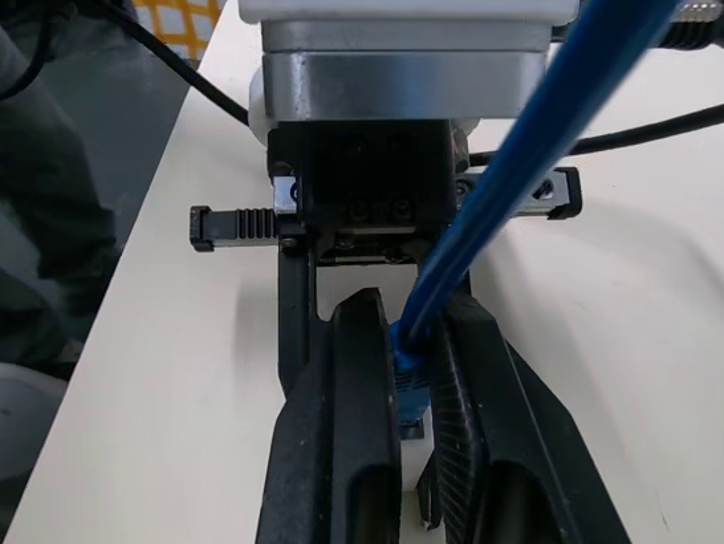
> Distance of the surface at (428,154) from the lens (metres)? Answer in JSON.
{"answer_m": 0.113}
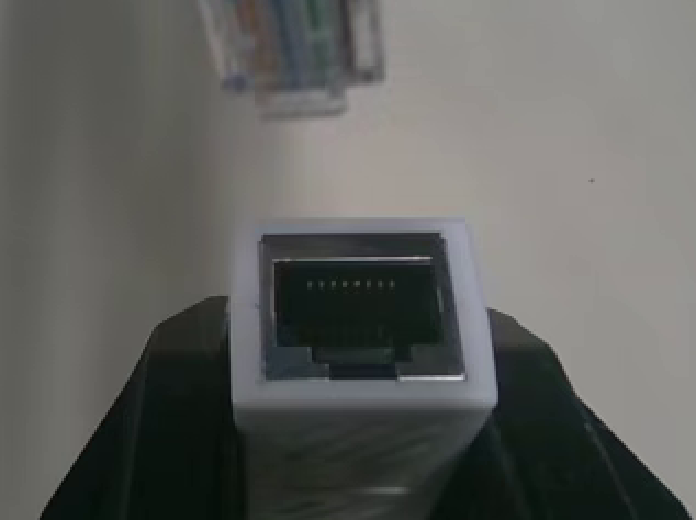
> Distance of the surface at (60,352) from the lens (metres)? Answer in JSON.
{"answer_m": 0.102}
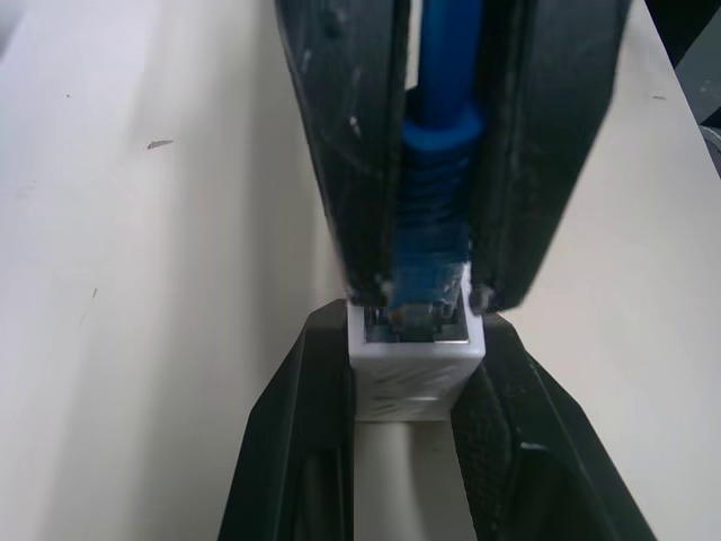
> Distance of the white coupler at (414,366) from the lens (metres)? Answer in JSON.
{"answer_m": 0.069}
